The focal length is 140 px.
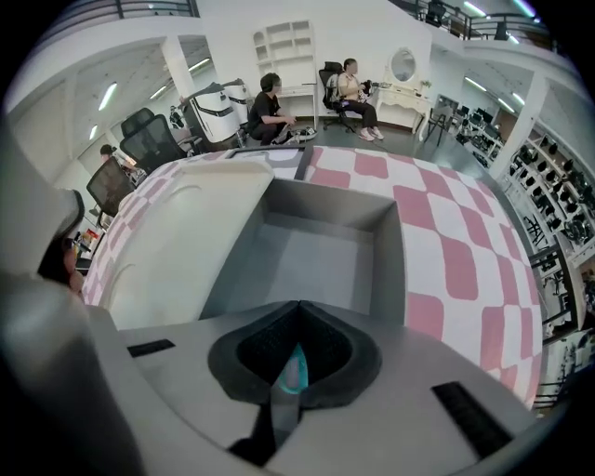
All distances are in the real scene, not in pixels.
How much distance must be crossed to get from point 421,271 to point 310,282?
0.13m

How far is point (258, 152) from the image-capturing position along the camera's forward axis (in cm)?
29.3

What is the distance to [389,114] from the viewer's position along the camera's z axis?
1885 millimetres

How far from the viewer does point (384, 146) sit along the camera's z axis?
1644 mm

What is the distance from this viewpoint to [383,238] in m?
0.13

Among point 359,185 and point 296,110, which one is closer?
point 359,185

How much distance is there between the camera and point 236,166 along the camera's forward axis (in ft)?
0.42

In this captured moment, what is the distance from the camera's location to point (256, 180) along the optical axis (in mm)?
125

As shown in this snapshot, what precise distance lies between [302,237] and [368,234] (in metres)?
0.08

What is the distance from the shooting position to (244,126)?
2148 millimetres

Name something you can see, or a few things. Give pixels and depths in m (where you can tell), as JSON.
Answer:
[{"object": "open box", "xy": [316, 256], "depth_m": 0.152}, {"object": "scissors", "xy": [293, 372]}, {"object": "cream lid", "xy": [186, 232]}]

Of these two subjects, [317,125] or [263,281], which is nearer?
[263,281]

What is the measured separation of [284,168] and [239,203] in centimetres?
16.0

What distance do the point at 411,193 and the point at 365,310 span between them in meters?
0.20

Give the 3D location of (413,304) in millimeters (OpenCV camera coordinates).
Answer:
(118, 74, 113)

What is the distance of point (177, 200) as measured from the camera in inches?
5.03

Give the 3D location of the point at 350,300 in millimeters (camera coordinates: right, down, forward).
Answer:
(51, 67, 126)

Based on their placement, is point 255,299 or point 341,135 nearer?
point 255,299
